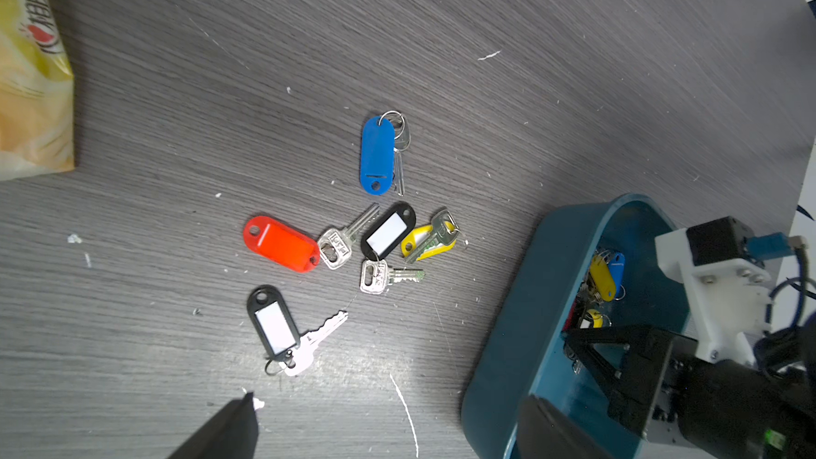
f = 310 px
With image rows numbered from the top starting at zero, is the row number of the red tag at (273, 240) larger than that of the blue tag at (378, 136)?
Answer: Yes.
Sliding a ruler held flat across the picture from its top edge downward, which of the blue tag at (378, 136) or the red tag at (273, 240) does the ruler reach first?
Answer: The blue tag.
